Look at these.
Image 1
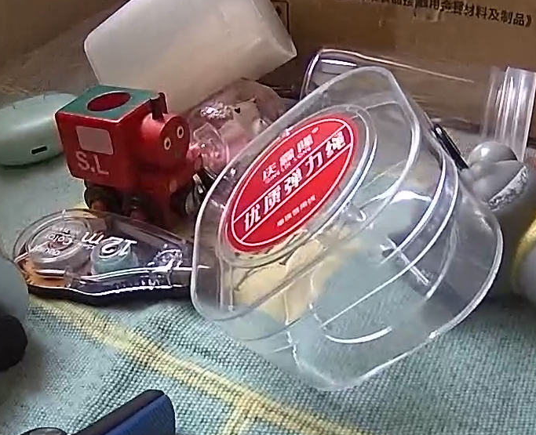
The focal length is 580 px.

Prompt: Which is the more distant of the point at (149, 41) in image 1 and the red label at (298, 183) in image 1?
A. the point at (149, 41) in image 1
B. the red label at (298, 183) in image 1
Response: A. the point at (149, 41) in image 1

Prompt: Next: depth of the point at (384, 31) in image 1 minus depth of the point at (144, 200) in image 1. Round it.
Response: 2 in.

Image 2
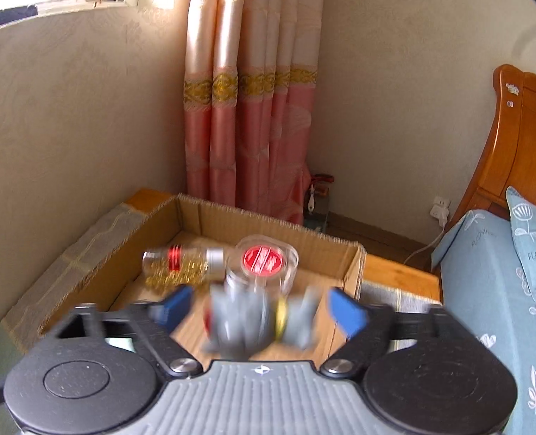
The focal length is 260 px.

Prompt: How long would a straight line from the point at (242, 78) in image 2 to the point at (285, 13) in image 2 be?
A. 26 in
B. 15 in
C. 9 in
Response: C. 9 in

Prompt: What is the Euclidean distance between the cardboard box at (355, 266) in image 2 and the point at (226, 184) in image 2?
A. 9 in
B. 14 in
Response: B. 14 in

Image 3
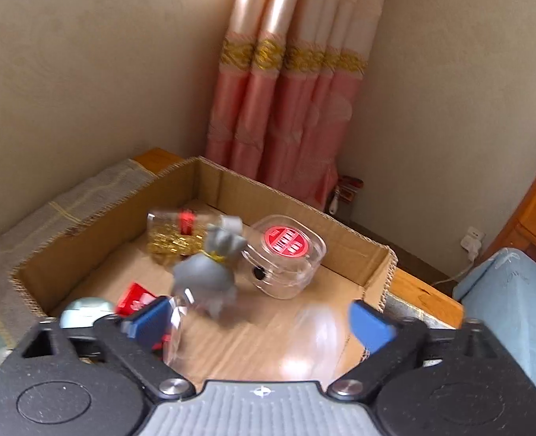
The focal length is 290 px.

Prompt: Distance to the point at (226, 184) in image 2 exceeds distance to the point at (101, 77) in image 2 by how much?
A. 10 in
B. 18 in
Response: A. 10 in

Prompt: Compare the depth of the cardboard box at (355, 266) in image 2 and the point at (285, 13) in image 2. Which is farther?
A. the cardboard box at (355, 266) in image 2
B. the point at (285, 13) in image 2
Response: B. the point at (285, 13) in image 2

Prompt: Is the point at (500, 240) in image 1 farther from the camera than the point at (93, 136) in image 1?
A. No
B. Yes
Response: A. No

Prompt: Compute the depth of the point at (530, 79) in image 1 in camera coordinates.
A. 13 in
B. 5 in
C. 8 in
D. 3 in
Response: C. 8 in

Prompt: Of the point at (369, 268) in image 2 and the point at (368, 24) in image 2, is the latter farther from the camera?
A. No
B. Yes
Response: B. Yes

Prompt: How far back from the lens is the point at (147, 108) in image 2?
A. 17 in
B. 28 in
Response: A. 17 in

